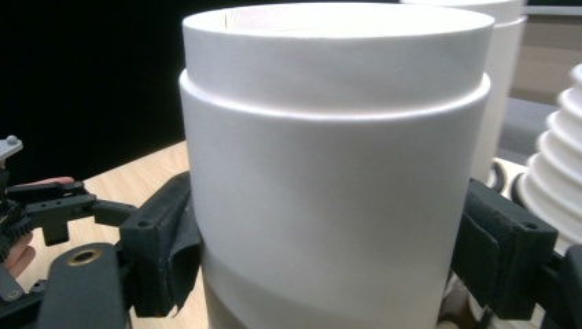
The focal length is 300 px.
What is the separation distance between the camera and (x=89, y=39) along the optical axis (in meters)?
0.57

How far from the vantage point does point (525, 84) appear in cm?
136.1

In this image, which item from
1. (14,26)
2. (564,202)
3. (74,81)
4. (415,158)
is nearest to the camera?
(415,158)

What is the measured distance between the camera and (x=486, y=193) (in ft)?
0.26

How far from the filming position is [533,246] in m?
0.06

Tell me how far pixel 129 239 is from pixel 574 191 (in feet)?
0.67

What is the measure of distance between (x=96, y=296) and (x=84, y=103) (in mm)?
673

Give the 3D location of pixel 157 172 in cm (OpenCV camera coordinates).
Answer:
(-21.9, 1.3, 48.9)

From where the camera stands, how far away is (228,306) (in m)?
0.07

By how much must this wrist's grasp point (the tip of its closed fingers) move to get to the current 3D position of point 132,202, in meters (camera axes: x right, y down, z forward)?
(-0.237, 0.048, 0.316)

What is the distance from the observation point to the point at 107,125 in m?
0.63

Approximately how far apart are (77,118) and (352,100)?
2.293 ft

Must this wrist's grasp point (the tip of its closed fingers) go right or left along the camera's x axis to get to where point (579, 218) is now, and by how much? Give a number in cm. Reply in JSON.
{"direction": "right", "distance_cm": 13.9}

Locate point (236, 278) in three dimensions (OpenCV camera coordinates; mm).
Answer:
(-11, 24, 63)

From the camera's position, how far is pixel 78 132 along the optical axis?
1.952 feet

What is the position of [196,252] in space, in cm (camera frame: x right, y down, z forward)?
(-2.2, 2.1, 7.2)

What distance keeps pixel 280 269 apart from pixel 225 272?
0.01m

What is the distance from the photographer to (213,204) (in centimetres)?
6.0

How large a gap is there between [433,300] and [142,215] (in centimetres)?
7.1

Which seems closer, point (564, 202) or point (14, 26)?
point (564, 202)

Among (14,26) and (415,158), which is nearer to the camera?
(415,158)

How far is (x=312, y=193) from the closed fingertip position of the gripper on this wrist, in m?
0.06

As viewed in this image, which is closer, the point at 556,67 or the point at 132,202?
the point at 132,202

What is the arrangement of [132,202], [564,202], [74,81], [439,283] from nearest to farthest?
[439,283], [564,202], [132,202], [74,81]

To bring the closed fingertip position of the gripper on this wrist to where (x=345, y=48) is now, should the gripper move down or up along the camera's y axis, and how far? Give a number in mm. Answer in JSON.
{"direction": "up", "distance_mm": 22}

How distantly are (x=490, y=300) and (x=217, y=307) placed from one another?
6.6 cm

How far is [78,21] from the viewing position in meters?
0.55
